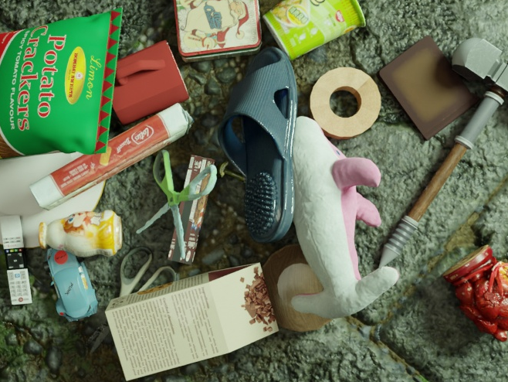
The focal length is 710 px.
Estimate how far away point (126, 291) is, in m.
0.96
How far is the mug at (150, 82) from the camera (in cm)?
92.8
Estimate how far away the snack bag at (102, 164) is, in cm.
93.3
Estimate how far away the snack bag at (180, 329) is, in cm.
93.1
